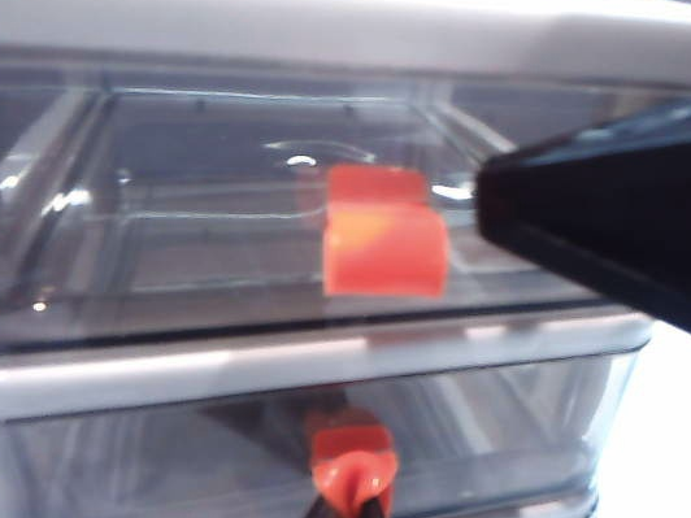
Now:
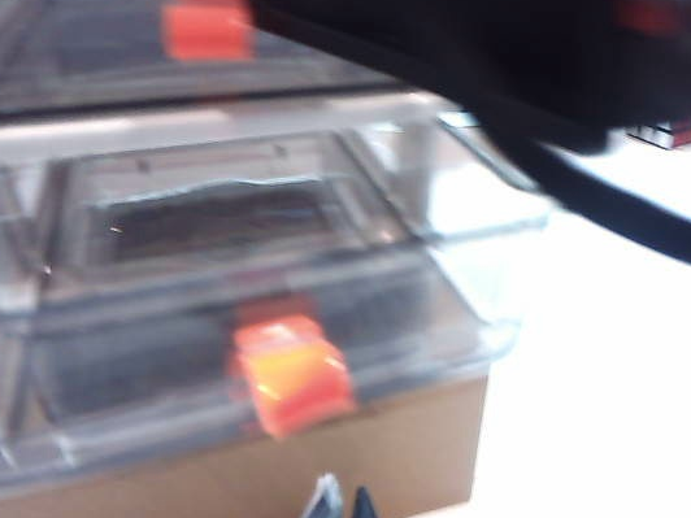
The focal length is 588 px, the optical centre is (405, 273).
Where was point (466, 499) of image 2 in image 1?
out of view
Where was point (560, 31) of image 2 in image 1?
moved
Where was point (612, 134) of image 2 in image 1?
moved
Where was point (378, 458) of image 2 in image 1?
out of view
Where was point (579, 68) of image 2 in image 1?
moved
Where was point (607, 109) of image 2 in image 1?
moved
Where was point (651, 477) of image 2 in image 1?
out of view
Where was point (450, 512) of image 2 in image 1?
out of view
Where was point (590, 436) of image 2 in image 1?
out of view
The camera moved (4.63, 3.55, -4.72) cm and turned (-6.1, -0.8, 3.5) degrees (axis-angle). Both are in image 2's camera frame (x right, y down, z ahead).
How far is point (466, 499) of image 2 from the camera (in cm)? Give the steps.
Same point in image 1: out of view, so can't triangulate
Depth ≈ 27.7 cm
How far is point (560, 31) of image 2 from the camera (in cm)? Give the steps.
Same point in image 1: it moved, so can't triangulate
Depth ≈ 8.5 cm
